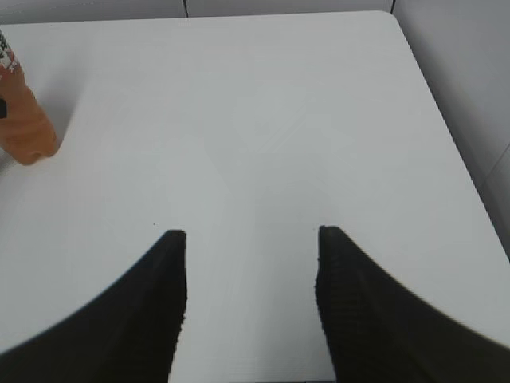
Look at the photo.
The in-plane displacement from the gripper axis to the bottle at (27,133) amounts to 245 millimeters to the left and 65 millimeters down.
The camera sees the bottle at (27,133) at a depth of 439 millimeters.
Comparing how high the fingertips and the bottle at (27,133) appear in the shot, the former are lower.
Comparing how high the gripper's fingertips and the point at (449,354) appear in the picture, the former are higher.
